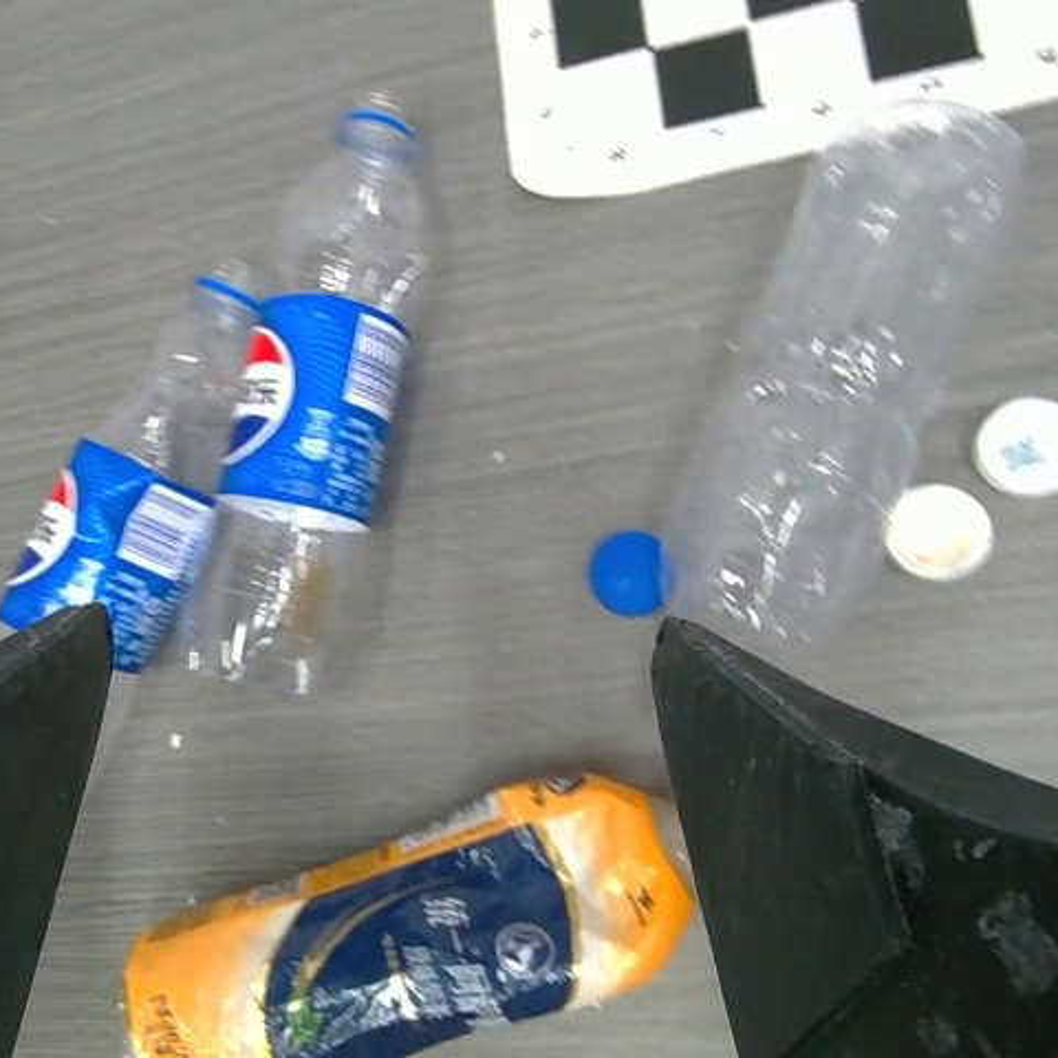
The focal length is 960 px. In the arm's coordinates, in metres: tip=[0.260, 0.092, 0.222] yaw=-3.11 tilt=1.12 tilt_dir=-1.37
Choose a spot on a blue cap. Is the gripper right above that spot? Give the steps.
Blue cap: at (624, 563)
Spot straight below the gripper: (574, 695)
Offset right in the image ≈ 0.020 m
Offset up in the image ≈ 0.044 m
Image right, in the arm's axes = (cos(yaw), sin(yaw)) = (cos(-3.11), sin(-3.11)) = (-1.000, -0.032)
Image up, in the arm's axes = (-sin(yaw), cos(yaw)) = (0.032, -1.000)
Move = offset right · image right + offset up · image up = 0.020 · (-1.000, -0.032) + 0.044 · (0.032, -1.000) = (-0.019, -0.045) m
Target = tip + move = (0.260, 0.092) + (-0.019, -0.045) = (0.241, 0.047) m
Length of the move = √((-0.019)² + (-0.045)²) = 0.049 m
Lined up (within 0.02 m)? 0.049 ≥ 0.02, so no
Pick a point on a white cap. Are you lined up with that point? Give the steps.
White cap: at (1032, 450)
Spot straight below the gripper: (574, 695)
Offset right in the image ≈ 0.150 m
Offset up in the image ≈ 0.075 m
Image right, in the arm's axes = (cos(yaw), sin(yaw)) = (cos(-3.11), sin(-3.11)) = (-1.000, -0.032)
Image up, in the arm's axes = (-sin(yaw), cos(yaw)) = (0.032, -1.000)
Move = offset right · image right + offset up · image up = 0.150 · (-1.000, -0.032) + 0.075 · (0.032, -1.000) = (-0.148, -0.080) m
Target = tip + move = (0.260, 0.092) + (-0.148, -0.080) = (0.112, 0.012) m
Length of the move = √((-0.148)² + (-0.080)²) = 0.168 m
Lined up (within 0.02 m)? 0.168 ≥ 0.02, so no
